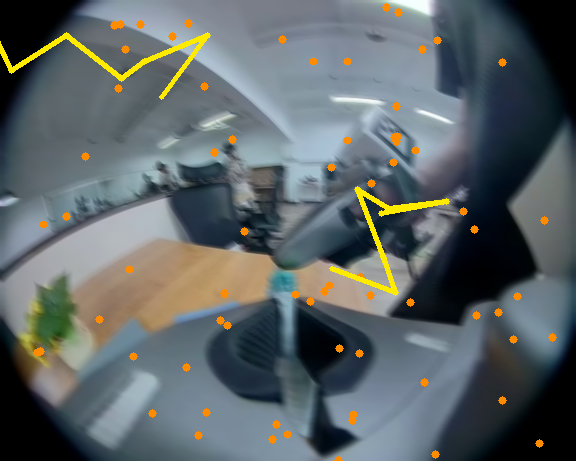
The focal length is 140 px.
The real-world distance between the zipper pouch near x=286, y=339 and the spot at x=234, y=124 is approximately 534 centimetres.
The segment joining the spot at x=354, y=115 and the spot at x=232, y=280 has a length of 488 centimetres.
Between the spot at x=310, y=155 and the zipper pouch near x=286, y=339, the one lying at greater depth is the spot at x=310, y=155.
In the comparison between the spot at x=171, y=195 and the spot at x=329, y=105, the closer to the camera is the spot at x=171, y=195.
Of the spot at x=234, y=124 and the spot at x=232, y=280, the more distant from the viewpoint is the spot at x=234, y=124.
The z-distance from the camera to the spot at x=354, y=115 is 305 centimetres.
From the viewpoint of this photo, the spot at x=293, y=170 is 416 centimetres away.
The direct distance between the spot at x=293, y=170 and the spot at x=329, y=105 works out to 228 centimetres.
